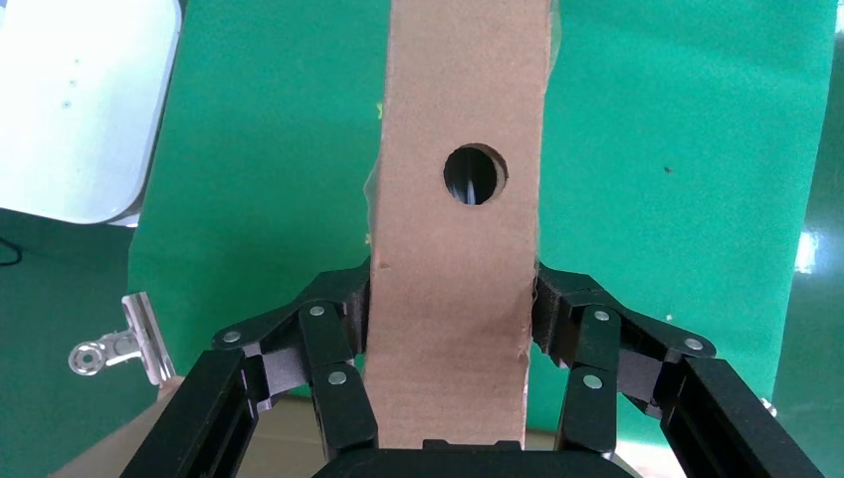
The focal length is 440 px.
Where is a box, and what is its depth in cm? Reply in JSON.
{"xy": [457, 119], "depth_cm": 13.5}
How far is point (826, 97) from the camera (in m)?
0.424
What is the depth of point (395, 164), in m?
0.133
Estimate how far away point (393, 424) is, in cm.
13.0
